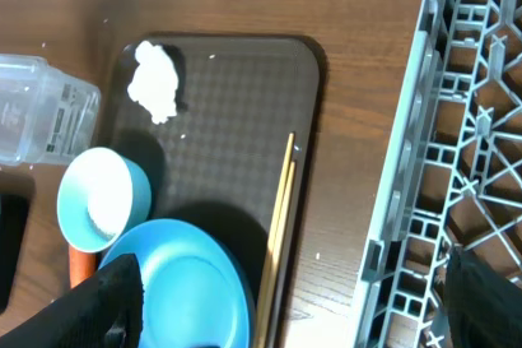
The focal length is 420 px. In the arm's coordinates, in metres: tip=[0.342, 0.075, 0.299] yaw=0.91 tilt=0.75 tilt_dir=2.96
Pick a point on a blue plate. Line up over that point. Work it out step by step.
Blue plate: pixel (197, 307)
Going straight down, the gripper lands at: (432, 246)
Gap right in the picture ≈ -0.249 m
Gap up in the picture ≈ -0.071 m
Picture right, in the arm's axes = (cos(yaw), sin(yaw)) = (cos(0.91), sin(0.91)) = (0.614, 0.790)
Picture up, in the arm's axes = (-sin(yaw), cos(yaw)) = (-0.790, 0.614)
Move = gap right × picture right + gap up × picture up = -0.249 × (0.614, 0.790) + (-0.071) × (-0.790, 0.614) = (-0.097, -0.240) m
Target = tip + move = (0.342, 0.075) + (-0.097, -0.240) = (0.245, -0.165) m
Length of the move = √((-0.097)² + (-0.240)²) = 0.259 m
Lined up before the move (within 0.02 m)? 0.259 ≥ 0.02, so no
